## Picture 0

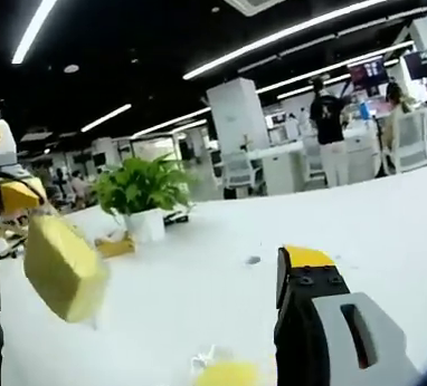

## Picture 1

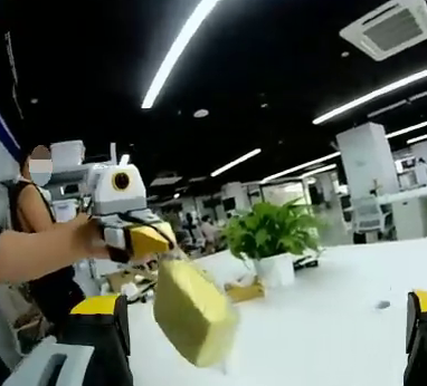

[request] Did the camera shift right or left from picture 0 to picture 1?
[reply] Left
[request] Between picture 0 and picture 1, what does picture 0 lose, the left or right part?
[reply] Left
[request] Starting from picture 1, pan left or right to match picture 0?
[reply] Right
